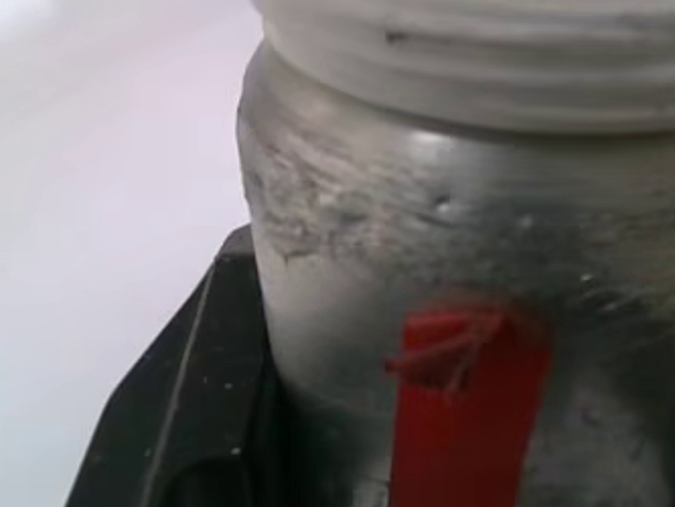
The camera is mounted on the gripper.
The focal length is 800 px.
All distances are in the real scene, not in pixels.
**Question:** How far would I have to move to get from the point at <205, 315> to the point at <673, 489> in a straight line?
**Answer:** ~42 millimetres

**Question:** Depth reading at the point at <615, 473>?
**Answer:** ~61 millimetres

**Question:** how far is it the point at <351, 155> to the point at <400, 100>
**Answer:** ~5 millimetres

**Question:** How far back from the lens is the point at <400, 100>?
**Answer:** ~52 millimetres

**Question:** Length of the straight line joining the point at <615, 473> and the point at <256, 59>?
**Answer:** ~42 millimetres

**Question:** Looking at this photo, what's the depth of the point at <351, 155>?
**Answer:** ~54 millimetres

